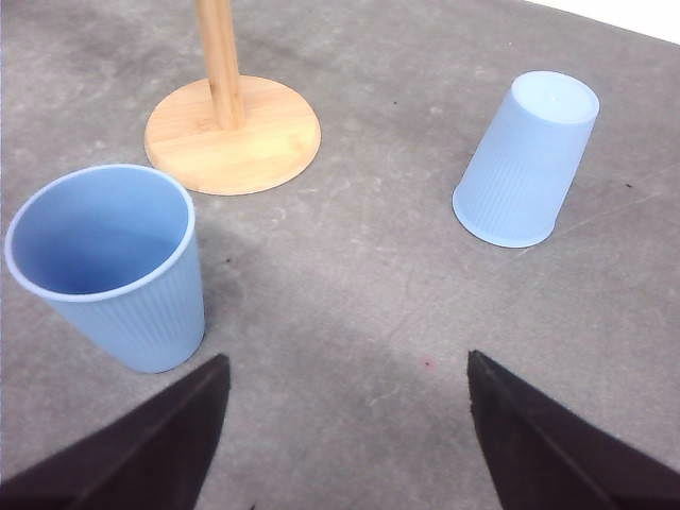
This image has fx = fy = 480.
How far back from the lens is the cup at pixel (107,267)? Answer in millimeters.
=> Roughly 286 mm.
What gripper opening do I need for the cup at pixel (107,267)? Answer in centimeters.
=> Something like 10.9 cm.
